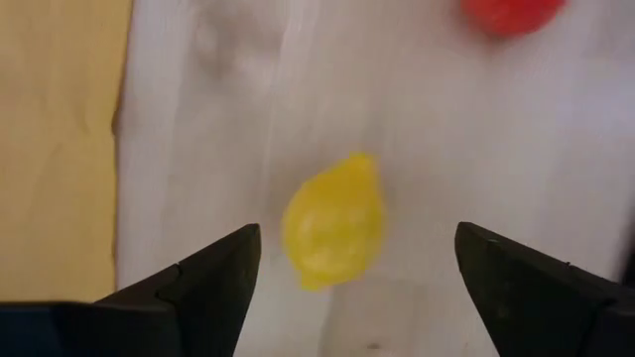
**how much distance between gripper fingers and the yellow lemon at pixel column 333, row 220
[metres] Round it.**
0.02

